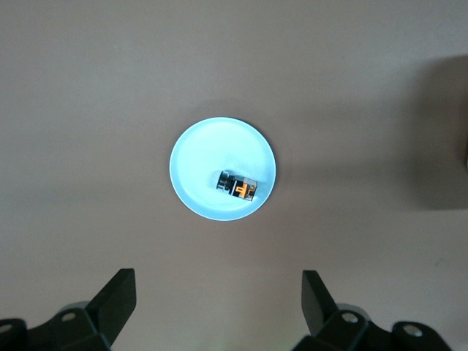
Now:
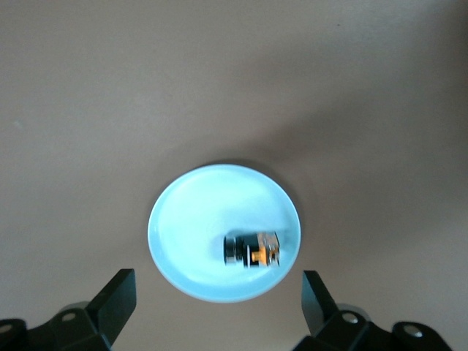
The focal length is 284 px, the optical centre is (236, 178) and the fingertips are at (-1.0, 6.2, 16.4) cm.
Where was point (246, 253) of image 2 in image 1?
[233, 185]
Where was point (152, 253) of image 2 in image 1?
[170, 171]
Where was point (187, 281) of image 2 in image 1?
[186, 197]
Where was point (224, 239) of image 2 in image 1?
[221, 172]
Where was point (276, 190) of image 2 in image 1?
[265, 148]
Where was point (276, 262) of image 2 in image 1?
[250, 197]
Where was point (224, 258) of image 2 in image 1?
[217, 186]
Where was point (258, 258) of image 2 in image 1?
[240, 190]
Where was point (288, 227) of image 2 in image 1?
[266, 179]
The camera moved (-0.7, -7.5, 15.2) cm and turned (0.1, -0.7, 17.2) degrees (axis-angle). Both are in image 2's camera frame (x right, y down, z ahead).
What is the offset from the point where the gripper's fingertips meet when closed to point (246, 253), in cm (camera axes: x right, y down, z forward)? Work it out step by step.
In image 1: (233, 185)
Lens distortion: small
Corrected for the turn = (233, 185) rotated by (-0.1, 0.7, -17.2) degrees = (239, 186)
Shift in y = 186 - 253 = -67 px
Pixels from centre = 186 - 178 = 8 px
Depth = (focal length * move down - pixels from centre * move ahead) / shift = (284 * (-7.5) - 8 * 15.2) / (-67) = (-2130 - 121.6) / (-67) = -2251.6 / (-67) = 33.6 cm
Right of the camera = (x - centre x) * depth / focal length = (246 - 236) * 33.6 / 284 = 1.2 cm
Down from the camera = (y - centre y) * depth / focal length = (253 - 178) * 33.6 / 284 = 8.9 cm
From the fingertips = (right, down, depth) - fingertips = (1.2, 8.9, 33.6) - (-1.0, 6.2, 16.4) = (2.2, 2.7, 17.2) cm
Is that point where the fingertips would close? no
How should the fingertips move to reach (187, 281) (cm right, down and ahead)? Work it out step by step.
In image 1: (186, 197)
Lens distortion: small
Corrected for the turn = (186, 197) rotated by (-0.1, 0.7, -17.2) degrees = (197, 211)
Shift in y = 211 - 281 = -70 px
Pixels from centre = 211 - 178 = 33 px
Depth = (focal length * move down - pixels from centre * move ahead) / shift = (284 * (-7.5) - 33 * 15.2) / (-70) = (-2130 - 501.6) / (-70) = -2631.6 / (-70) = 37.6 cm
Right of the camera = (x - centre x) * depth / focal length = (187 - 236) * 37.6 / 284 = -6.5 cm
Down from the camera = (y - centre y) * depth / focal length = (281 - 178) * 37.6 / 284 = 13.6 cm
From the fingertips = (right, down, depth) - fingertips = (-6.5, 13.6, 37.6) - (-1.0, 6.2, 16.4) = (-5.5, 7.4, 21.2) cm
Is that point where the fingertips would close? no
